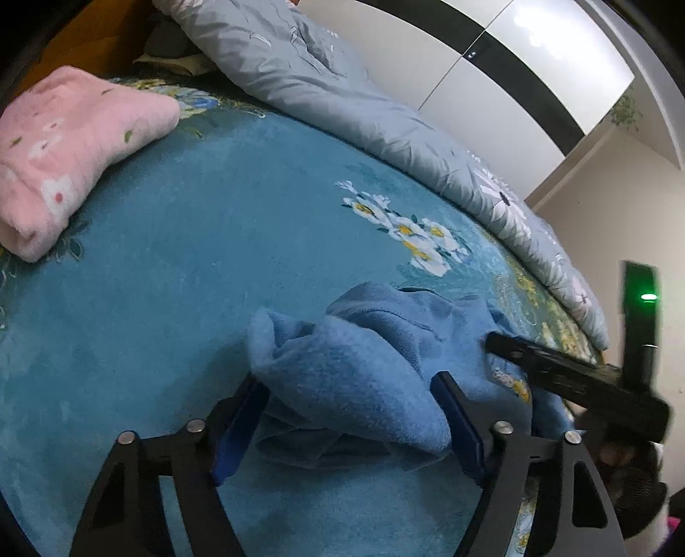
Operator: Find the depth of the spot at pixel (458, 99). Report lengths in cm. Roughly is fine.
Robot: 116cm
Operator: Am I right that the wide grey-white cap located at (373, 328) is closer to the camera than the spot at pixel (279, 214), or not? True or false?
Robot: not in view
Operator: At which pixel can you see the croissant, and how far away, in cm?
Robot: not in this picture
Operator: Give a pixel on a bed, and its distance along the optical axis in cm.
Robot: (171, 239), 17cm
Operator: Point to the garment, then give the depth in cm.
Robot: (355, 368), 8cm
